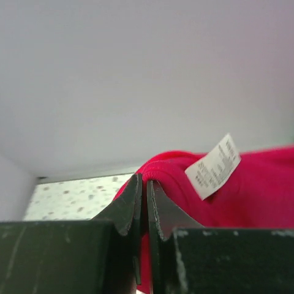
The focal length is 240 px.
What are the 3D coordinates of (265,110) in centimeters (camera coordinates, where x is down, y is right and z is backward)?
(-7.8, 25.9, -52.2)

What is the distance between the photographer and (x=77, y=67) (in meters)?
0.483

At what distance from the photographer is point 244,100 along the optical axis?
50.4 cm

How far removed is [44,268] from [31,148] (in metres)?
0.838

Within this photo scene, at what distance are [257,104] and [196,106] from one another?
12.7 cm

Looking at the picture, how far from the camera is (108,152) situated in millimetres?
746

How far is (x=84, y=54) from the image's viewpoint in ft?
1.494

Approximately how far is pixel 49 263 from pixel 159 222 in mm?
49

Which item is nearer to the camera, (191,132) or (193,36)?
(193,36)

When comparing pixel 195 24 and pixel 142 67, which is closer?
pixel 195 24

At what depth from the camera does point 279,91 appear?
1.551ft

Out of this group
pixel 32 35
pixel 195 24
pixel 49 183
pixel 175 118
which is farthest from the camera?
pixel 49 183

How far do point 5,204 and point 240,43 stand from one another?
3.026 feet

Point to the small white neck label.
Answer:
[212, 167]

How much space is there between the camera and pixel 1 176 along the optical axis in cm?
89.3

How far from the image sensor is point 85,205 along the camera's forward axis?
81.1 cm

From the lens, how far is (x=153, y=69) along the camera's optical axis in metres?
0.467

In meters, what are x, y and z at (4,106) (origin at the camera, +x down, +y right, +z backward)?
(-0.105, -0.368, -0.619)
